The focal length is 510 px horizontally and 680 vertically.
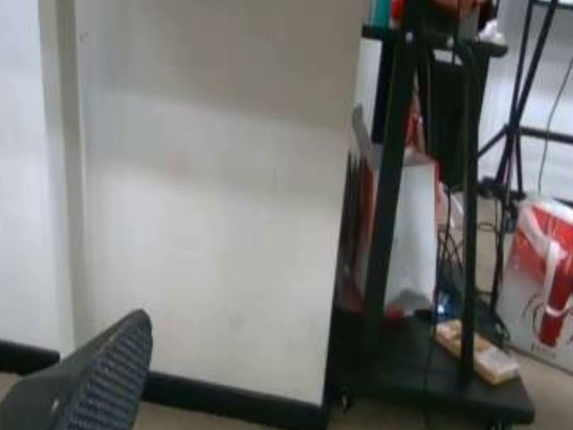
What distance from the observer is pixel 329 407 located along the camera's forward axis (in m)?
1.002

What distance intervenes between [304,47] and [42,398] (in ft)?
2.503

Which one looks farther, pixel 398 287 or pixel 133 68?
pixel 398 287

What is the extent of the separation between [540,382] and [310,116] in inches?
31.92

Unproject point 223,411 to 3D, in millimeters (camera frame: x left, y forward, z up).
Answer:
(116, 954, -279)

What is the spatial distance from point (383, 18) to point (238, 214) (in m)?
0.390

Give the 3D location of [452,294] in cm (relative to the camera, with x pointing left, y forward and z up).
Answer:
(-44.5, 133.3, -16.0)

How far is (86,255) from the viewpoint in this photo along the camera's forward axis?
0.927 meters

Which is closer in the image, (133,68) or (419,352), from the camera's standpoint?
(133,68)

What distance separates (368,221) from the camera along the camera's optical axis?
1092 mm

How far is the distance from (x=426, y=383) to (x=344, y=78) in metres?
0.489

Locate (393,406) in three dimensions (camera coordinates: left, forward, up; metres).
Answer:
(-0.227, 1.046, -0.303)

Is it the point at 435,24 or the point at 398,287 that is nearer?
the point at 435,24

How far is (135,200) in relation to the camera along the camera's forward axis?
89.6 cm

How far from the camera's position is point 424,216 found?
108.9 cm

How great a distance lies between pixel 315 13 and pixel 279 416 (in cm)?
53.8

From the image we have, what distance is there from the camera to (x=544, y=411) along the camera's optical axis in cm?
110.0

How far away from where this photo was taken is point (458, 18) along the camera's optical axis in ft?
3.012

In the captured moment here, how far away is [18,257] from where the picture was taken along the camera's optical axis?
94.8 centimetres

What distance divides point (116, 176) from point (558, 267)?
1036mm

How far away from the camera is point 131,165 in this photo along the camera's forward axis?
0.884 meters
